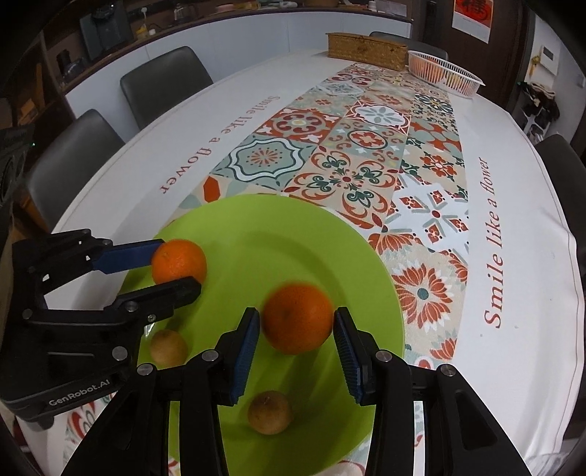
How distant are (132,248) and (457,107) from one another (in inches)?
25.09

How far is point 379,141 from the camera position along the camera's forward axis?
0.834ft

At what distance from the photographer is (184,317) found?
153mm

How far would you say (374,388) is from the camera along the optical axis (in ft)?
0.209

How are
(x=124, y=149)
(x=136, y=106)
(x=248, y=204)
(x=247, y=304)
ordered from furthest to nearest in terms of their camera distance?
(x=136, y=106)
(x=124, y=149)
(x=248, y=204)
(x=247, y=304)

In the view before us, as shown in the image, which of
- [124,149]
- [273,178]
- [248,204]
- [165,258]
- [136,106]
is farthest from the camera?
[136,106]

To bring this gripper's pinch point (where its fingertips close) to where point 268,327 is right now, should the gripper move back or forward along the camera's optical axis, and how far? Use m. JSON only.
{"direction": "back", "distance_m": 0.022}

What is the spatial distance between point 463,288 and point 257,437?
0.640 ft

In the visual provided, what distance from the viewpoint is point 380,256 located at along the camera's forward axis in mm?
174

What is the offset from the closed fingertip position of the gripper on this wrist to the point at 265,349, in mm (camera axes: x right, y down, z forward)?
(-22, 28, 11)

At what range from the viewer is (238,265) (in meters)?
0.170

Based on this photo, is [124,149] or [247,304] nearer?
[247,304]

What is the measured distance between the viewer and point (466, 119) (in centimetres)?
31.7

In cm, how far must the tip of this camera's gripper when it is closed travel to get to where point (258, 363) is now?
4.6

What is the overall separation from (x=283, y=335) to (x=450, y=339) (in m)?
0.132

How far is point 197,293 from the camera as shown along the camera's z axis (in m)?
0.127

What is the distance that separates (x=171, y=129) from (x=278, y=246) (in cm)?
34.7

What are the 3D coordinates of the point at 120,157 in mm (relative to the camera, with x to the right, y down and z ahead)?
(-338, -182, 306)

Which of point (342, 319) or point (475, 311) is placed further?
point (475, 311)

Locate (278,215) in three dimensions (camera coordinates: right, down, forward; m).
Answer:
(-0.014, -0.029, 0.177)

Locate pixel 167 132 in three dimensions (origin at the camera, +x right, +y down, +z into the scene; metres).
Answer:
(-0.235, -0.217, 0.319)

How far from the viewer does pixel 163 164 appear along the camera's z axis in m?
0.264

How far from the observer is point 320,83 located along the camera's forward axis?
0.379m

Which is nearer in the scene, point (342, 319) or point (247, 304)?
point (342, 319)

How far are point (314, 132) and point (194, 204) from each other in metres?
0.178

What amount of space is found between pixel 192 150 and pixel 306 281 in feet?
0.828

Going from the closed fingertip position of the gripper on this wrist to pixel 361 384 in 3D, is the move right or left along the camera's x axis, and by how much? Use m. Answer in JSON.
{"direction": "right", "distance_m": 0.021}
